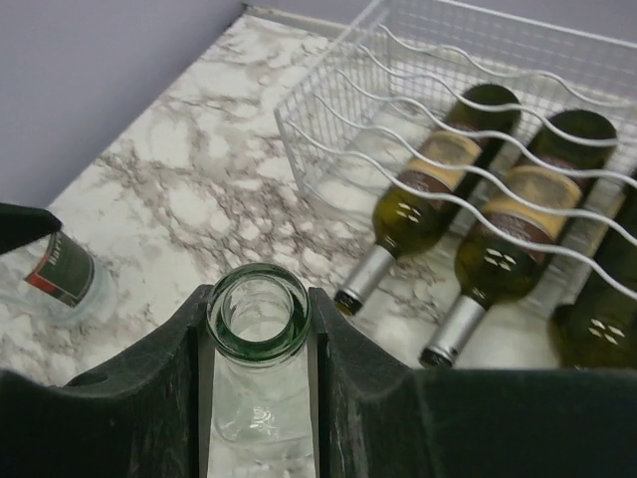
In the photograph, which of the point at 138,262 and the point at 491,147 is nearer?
the point at 491,147

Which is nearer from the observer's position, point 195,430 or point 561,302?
point 195,430

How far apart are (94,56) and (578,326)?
66.9cm

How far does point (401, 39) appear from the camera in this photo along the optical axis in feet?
1.708

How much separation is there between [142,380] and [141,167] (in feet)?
1.918

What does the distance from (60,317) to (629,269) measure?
21.54 inches

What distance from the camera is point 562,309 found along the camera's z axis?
0.369m

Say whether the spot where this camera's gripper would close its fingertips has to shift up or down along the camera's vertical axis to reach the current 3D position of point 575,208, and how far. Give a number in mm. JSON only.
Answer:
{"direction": "up", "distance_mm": 46}

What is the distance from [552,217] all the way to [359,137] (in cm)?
25.8

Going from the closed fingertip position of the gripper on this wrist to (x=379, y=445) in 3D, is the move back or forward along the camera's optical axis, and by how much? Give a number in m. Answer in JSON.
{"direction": "back", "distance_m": 0.097}

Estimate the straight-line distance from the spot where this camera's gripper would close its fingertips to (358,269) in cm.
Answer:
26.9

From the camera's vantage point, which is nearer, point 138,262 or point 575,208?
point 575,208

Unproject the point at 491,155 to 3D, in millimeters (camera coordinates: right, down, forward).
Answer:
(172, -83, 448)

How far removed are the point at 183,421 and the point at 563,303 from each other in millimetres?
361

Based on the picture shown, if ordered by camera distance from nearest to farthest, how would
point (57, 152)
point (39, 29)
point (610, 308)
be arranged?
point (610, 308), point (39, 29), point (57, 152)

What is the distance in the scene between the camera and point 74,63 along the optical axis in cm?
57.5

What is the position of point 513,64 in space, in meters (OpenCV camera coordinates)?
(0.200, -0.181, 0.463)

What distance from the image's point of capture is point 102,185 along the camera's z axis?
0.589m

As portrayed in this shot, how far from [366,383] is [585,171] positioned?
16.47 inches

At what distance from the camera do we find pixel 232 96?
2.108 ft

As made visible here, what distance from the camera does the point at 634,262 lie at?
1.169 feet

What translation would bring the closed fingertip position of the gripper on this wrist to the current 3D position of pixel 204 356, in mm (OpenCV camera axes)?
(-13, 12, -34)

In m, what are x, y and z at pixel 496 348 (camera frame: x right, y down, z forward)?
(0.164, 0.101, 0.414)

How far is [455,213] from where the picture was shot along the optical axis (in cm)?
43.4

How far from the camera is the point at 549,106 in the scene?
53.7cm

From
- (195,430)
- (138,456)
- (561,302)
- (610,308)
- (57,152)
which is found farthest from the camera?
(57,152)

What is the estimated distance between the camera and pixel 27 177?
0.584 m
